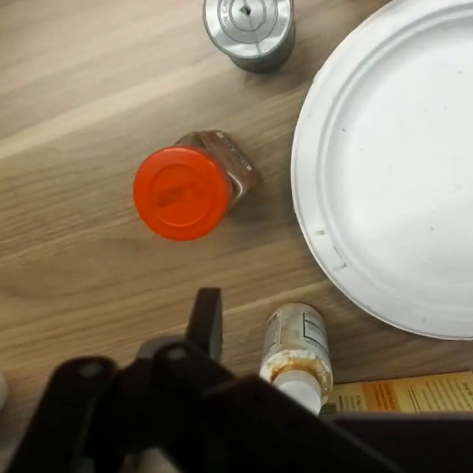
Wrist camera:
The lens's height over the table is 0.319m.
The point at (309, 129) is 0.018m above the table.
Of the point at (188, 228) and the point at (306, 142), the point at (188, 228) is higher.
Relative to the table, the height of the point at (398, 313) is 0.019m.
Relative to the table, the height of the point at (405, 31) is 0.018m.
